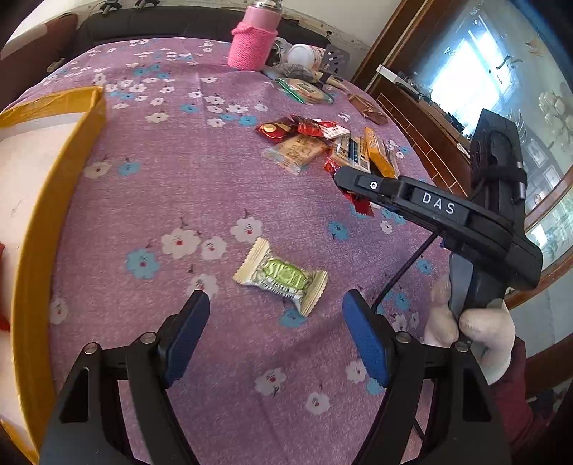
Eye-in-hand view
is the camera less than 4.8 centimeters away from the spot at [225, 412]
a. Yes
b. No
b

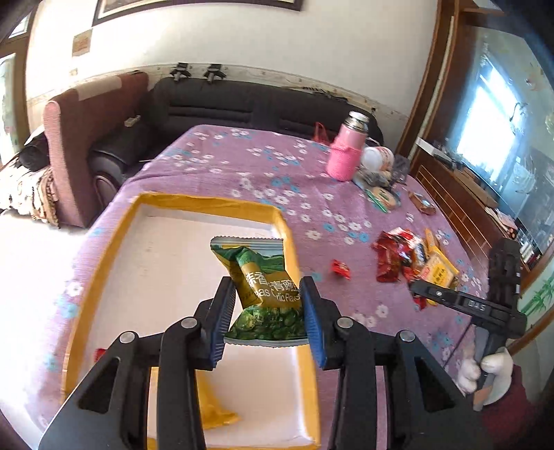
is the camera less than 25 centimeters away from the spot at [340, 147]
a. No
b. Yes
a

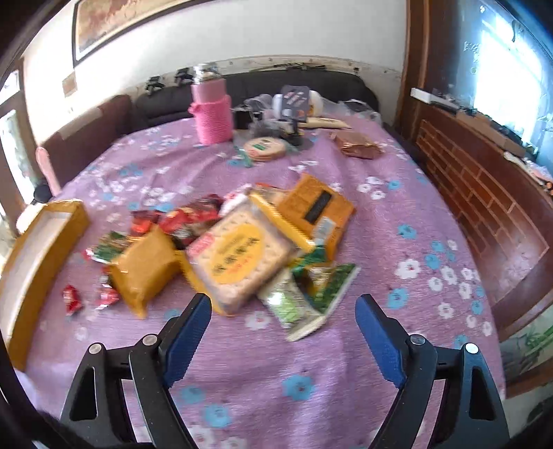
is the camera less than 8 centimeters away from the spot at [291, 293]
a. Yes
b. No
b

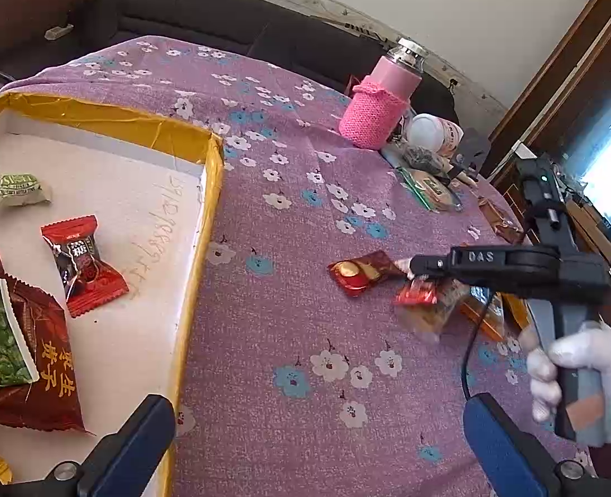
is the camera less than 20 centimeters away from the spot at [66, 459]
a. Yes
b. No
a

